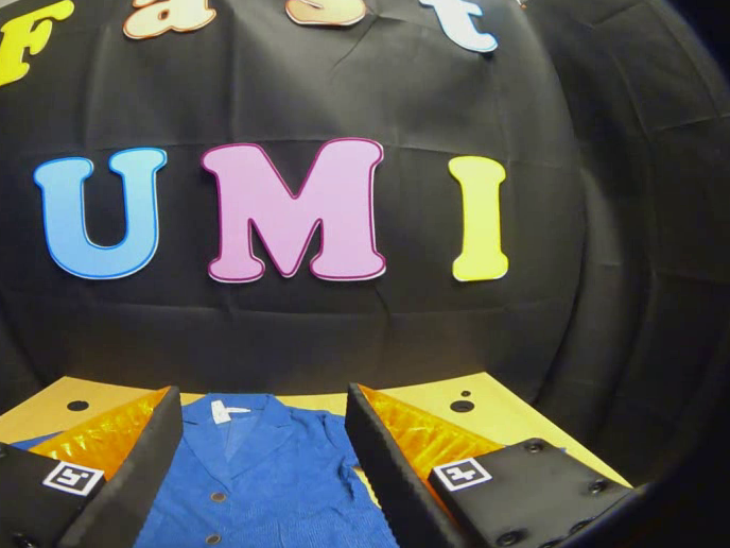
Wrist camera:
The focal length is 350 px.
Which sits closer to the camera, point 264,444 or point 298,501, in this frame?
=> point 298,501
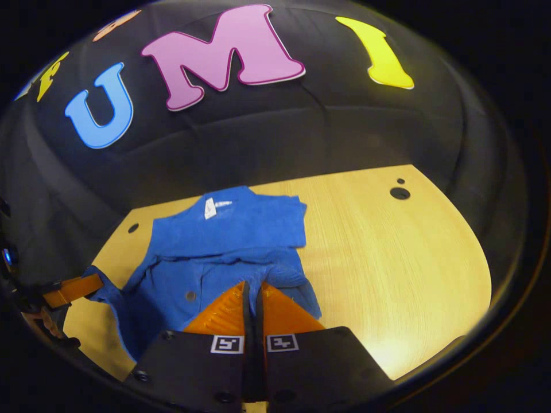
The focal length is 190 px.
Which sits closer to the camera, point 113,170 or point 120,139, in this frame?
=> point 120,139
